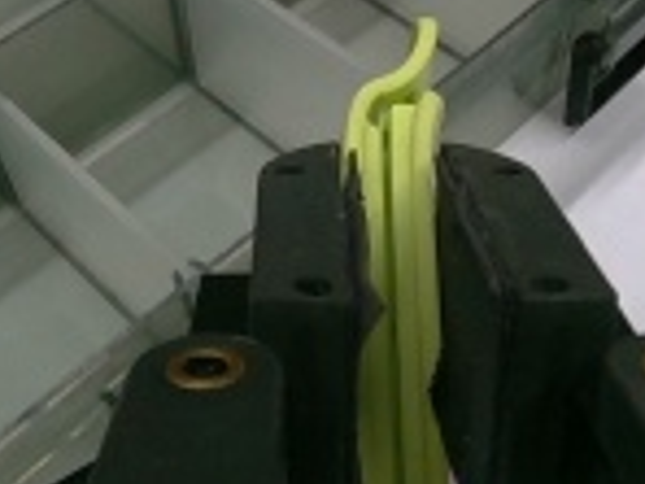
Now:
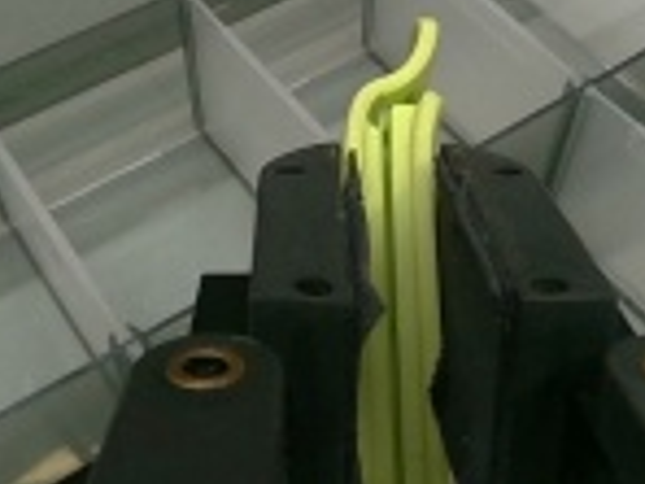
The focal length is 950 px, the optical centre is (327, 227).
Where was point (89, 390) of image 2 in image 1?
out of view
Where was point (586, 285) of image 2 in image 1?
on the gripper
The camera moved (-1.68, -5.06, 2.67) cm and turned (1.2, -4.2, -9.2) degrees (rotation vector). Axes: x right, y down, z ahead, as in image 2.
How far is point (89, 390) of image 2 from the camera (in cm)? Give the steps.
In image 1: out of view, so can't triangulate
Estimated depth ≈ 14.0 cm
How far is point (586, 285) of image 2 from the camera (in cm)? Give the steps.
In image 1: it moves with the camera, so can't triangulate
Estimated depth ≈ 7.8 cm
